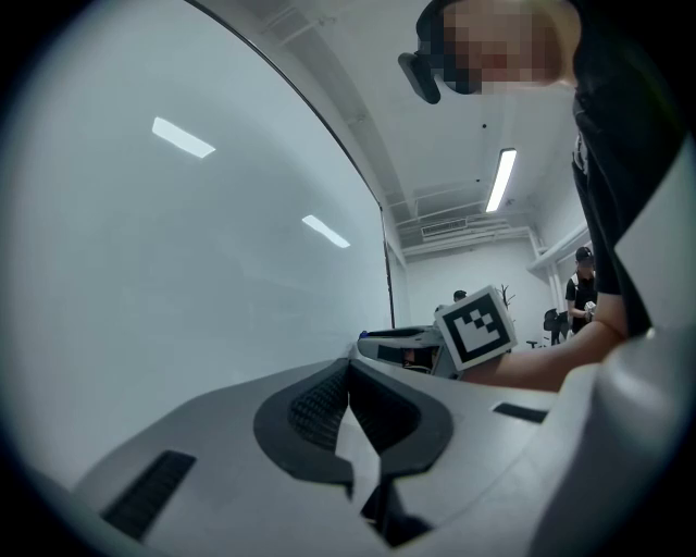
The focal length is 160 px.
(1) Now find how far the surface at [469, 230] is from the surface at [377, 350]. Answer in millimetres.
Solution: The distance is about 3721 millimetres.
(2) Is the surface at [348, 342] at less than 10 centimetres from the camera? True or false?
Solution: False.
